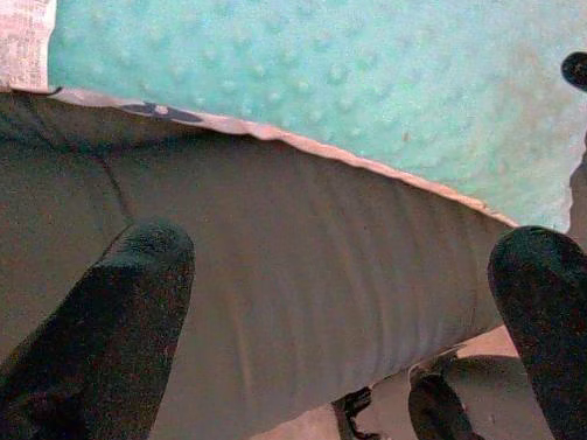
### For this image, determine the depth of the spot at pixel (476, 361). Answer in inches. No need to be exact.
Approximately 16 in

### For this image, determine the depth of the spot at pixel (580, 12). Answer in inches. No need to be exact.
Approximately 14 in

### For this image, determine the depth of the spot at pixel (532, 193). Answer in inches. No need to be exact.
Approximately 13 in

### For this image, determine the depth of the spot at pixel (504, 314). Answer in inches. No need to be exact.
Approximately 4 in

### For this image, determine the depth of the spot at pixel (151, 170). Answer in inches. No need to be exact.
Approximately 12 in

